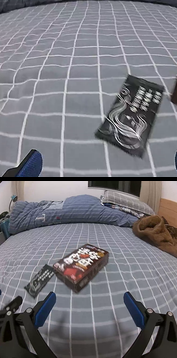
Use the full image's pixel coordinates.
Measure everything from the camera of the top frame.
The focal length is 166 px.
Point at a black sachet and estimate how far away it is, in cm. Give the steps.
Position in the image: (130, 116)
Endpoints: (112, 103), (153, 124)
Apparent span = √((153 - 112)² + (124 - 103)²) = 46 px
True span ≈ 5.9 cm
Distance from the camera = focal length · true span / apparent span = 166 · 5.9 / 46 = 21.3 cm
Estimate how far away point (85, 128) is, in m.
0.194
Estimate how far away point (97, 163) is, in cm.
16.6
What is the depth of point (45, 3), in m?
0.664
